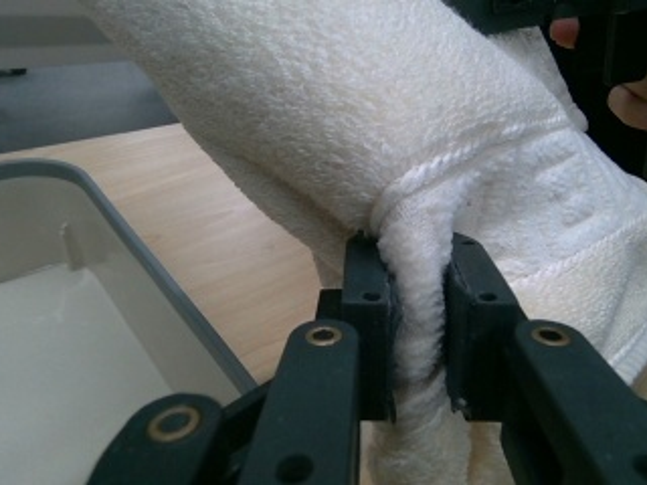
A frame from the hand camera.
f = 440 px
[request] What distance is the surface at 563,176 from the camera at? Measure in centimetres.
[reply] 11.6
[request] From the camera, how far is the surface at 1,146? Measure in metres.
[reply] 1.495
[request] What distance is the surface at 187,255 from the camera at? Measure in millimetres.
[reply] 380
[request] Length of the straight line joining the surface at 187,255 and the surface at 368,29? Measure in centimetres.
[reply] 30.3
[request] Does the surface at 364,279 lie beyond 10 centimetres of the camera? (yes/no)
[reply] No
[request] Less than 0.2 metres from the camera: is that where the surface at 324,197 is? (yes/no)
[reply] Yes
